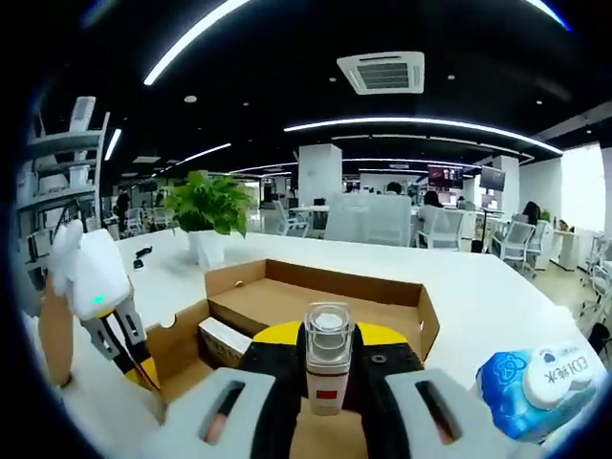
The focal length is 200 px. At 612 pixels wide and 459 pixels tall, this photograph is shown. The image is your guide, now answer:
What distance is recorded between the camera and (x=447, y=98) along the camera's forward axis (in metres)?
2.045

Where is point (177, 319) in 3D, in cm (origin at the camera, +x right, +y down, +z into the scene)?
(-19.2, 11.5, 19.8)

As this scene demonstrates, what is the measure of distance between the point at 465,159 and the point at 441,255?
5.228 metres

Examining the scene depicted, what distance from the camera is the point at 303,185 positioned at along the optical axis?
5.330 meters

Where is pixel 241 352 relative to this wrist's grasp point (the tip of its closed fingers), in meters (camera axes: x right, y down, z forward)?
(-0.103, 0.081, 0.061)

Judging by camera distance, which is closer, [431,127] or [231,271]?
[231,271]

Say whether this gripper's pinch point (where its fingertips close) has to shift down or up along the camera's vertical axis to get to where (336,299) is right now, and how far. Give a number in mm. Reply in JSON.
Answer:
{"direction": "down", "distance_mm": 50}

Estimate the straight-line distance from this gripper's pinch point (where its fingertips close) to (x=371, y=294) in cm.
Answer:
19.9

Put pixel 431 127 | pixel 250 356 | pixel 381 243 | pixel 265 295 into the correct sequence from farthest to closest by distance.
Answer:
pixel 431 127, pixel 381 243, pixel 265 295, pixel 250 356

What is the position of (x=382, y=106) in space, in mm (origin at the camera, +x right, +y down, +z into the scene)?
(997, -2106, 2768)

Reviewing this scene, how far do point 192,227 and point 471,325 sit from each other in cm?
82.4

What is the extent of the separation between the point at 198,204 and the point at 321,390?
2.163ft

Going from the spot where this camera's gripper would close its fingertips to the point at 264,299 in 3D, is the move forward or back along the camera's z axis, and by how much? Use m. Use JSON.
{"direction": "forward", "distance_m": 0.155}

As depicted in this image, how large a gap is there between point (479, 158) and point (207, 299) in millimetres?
6189

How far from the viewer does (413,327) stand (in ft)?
0.706

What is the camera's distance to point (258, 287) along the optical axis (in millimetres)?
332

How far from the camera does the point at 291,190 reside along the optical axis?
5134mm

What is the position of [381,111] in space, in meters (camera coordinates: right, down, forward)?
(1.027, -2.122, 2.941)

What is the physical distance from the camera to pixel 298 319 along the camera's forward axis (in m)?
0.233

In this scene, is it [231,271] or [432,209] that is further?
[432,209]

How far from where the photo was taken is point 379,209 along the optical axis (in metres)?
1.030

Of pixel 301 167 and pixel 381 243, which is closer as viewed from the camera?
pixel 381 243

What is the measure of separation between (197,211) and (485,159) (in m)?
6.238

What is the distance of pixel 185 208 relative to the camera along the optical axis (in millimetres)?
528

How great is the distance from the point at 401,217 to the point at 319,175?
14.887 ft

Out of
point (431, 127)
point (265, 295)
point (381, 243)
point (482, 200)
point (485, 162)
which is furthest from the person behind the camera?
point (485, 162)

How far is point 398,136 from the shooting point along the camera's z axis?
4.280 m
